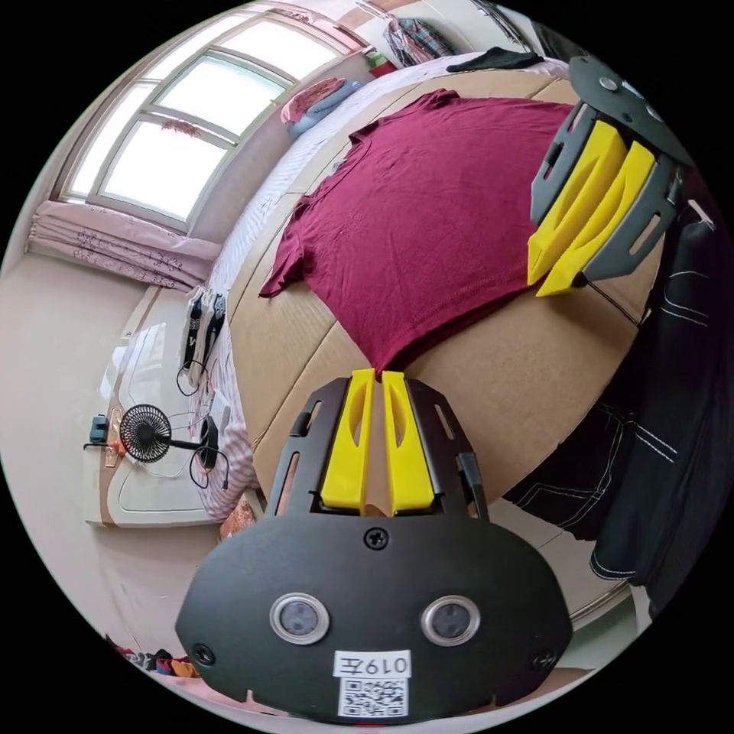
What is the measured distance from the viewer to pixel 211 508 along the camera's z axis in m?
0.735

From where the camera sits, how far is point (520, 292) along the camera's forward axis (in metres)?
0.186

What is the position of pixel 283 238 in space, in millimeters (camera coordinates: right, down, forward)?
(-278, -429, 580)

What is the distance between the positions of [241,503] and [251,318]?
653 millimetres

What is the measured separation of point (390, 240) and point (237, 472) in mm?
788

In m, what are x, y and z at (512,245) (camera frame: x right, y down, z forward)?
(0.160, -0.142, 0.185)

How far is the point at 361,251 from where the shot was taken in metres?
0.331

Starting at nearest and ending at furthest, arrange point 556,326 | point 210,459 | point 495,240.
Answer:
point 556,326 → point 495,240 → point 210,459

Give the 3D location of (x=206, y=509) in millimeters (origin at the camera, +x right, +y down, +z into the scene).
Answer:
(-810, 681, 748)

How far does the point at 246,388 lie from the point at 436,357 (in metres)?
0.529

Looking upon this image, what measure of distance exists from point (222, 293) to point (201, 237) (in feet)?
5.303

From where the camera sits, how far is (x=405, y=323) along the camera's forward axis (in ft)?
0.838

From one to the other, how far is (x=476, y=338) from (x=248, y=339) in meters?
0.632

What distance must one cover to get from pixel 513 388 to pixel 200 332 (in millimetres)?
1338

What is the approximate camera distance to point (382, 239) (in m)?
0.305

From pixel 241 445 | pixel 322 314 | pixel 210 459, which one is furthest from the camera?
pixel 210 459

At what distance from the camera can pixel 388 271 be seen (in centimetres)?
28.5

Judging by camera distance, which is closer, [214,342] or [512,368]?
[512,368]

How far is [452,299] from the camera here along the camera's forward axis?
224mm

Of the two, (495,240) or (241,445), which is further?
(241,445)

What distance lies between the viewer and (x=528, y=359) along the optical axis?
0.578 feet

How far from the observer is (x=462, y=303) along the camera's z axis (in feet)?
0.713

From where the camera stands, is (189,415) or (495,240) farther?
(189,415)
